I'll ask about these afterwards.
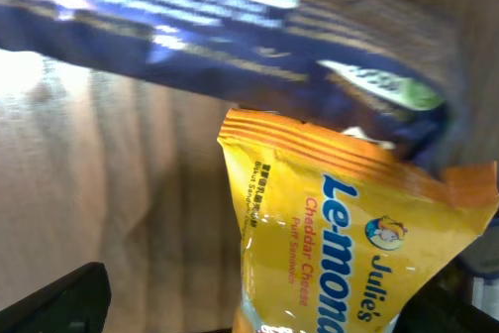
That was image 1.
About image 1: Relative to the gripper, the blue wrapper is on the right.
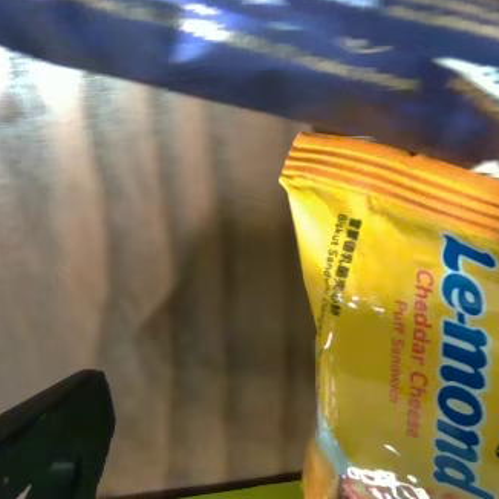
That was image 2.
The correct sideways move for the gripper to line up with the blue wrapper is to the right.
